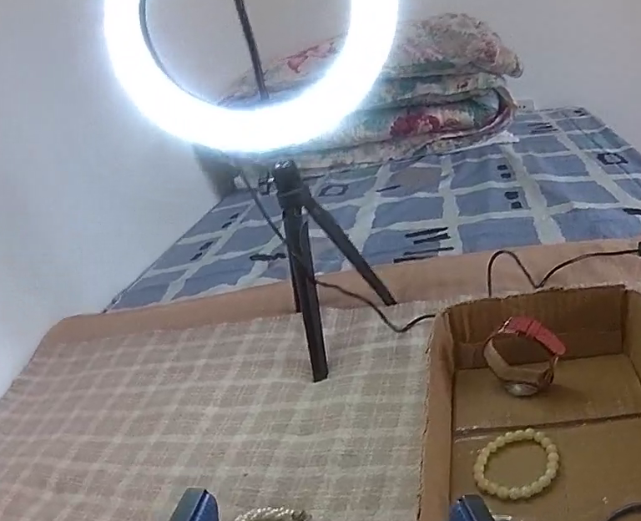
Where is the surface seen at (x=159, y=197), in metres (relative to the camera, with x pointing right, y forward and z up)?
(-0.349, 1.091, 0.147)

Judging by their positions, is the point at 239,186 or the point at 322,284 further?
the point at 239,186

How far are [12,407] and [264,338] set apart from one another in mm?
365

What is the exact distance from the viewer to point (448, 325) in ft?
1.325

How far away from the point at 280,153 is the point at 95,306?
56.3 cm

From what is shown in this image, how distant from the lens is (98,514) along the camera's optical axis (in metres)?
0.366

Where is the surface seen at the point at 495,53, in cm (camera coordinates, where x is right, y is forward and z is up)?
(36.1, 99.3, 45.4)

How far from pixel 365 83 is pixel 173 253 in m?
0.733

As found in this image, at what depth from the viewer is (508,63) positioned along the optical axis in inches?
40.08

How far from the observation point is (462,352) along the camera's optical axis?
0.410m

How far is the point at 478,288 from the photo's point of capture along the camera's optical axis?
532 millimetres

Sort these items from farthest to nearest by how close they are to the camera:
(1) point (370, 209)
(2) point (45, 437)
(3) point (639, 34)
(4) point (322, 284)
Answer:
1. (3) point (639, 34)
2. (1) point (370, 209)
3. (4) point (322, 284)
4. (2) point (45, 437)

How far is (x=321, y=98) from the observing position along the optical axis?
1.356ft

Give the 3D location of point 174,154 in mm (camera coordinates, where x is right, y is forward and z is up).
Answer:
(-338, 1165, 259)

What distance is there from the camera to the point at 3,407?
585 millimetres

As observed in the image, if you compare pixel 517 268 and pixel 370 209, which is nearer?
pixel 517 268

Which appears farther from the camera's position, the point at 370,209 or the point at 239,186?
the point at 239,186

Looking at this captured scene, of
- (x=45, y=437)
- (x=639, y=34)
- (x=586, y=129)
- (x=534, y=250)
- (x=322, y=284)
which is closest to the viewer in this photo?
(x=45, y=437)

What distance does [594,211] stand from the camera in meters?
0.672

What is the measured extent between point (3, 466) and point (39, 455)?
0.190 feet

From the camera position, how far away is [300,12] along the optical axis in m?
1.517

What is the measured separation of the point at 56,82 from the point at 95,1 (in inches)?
10.02

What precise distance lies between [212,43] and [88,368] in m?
1.118
